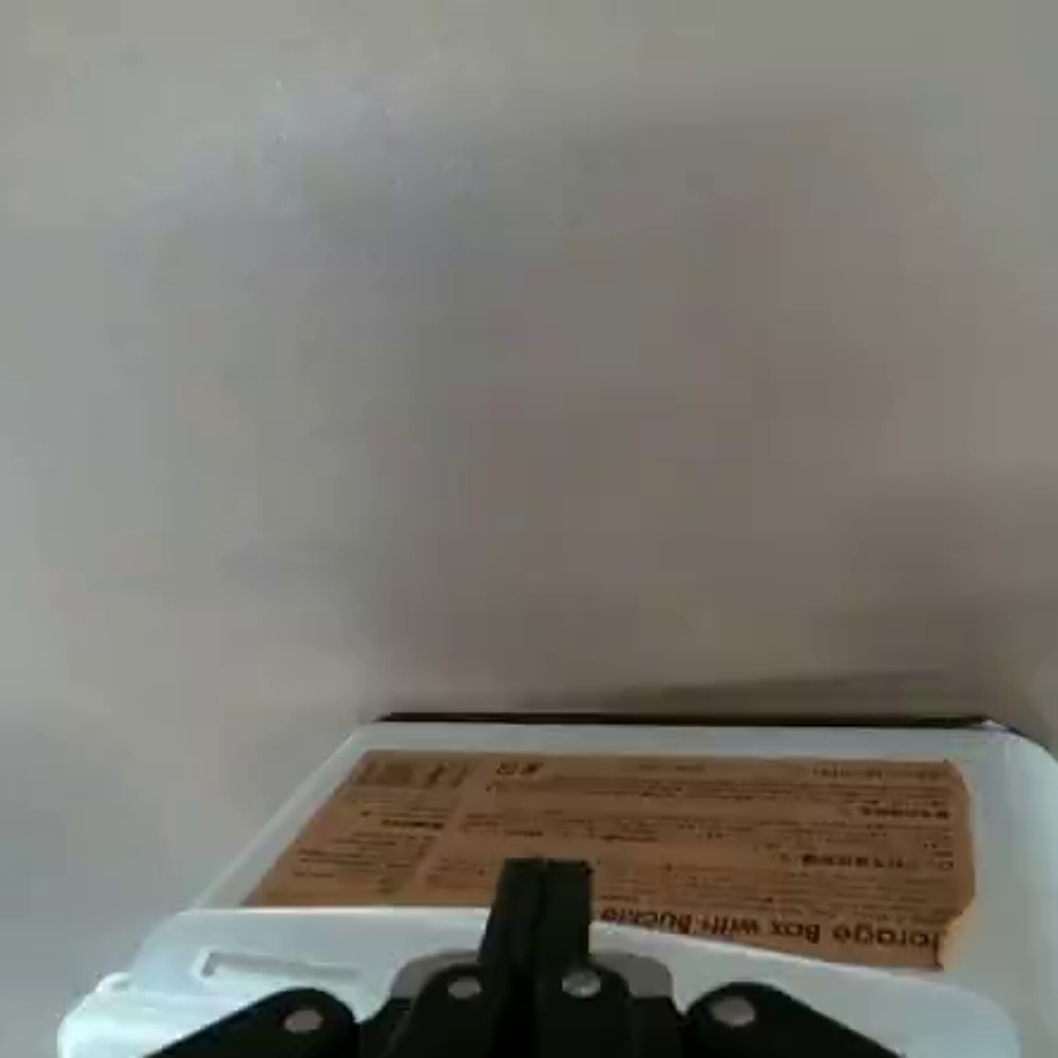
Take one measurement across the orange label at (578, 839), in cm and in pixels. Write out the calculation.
Physical size ≈ 15.3 cm
Endpoints: (311, 820), (970, 867)
Size in the image = √((970 - 311)² + (867 - 820)²) = 661 px
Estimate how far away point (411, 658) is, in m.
0.268
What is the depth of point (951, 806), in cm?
20.1
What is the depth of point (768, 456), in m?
0.210
